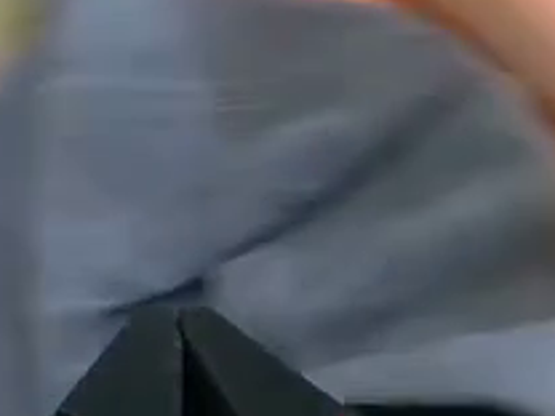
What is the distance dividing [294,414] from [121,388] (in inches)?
0.63

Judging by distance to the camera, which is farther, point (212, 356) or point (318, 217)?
point (318, 217)

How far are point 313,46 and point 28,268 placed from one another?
0.357 feet

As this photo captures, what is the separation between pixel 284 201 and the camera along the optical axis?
10.27 inches

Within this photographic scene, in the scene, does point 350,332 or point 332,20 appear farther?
point 332,20

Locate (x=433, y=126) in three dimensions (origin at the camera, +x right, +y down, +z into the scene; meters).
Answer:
(0.042, -0.023, 0.254)

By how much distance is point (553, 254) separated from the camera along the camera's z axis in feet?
0.793

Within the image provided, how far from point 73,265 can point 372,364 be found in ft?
0.292

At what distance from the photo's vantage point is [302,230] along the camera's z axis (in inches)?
10.17

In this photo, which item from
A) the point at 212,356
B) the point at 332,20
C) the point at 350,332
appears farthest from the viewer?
the point at 332,20

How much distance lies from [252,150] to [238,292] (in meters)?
0.045

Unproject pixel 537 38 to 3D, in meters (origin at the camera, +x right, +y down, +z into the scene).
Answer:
(0.068, -0.046, 0.248)

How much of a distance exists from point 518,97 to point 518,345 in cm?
7.0

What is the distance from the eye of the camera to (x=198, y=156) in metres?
0.265

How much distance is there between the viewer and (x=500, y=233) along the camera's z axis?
24.1 centimetres

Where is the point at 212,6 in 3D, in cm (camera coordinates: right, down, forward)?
(-2.1, -6.2, 26.8)

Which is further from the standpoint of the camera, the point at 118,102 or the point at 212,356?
the point at 118,102

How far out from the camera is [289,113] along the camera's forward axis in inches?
10.41

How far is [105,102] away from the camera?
0.251 m

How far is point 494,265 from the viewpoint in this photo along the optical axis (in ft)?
0.788

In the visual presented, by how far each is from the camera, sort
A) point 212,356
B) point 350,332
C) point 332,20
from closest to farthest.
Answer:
point 212,356 → point 350,332 → point 332,20

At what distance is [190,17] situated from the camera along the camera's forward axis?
0.867ft
